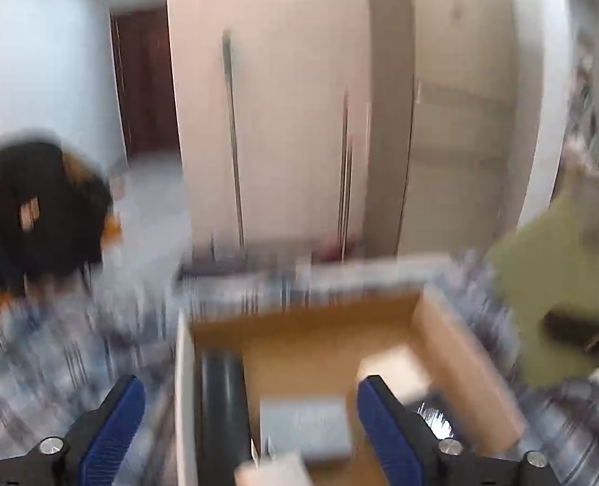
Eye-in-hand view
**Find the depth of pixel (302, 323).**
That's 30.0 cm.

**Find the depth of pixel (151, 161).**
That's 381.9 cm.

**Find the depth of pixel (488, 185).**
That's 130.4 cm.

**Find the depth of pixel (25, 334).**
That's 25.1 cm.

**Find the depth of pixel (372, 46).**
That's 139.1 cm.

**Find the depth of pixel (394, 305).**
That's 32.1 cm.

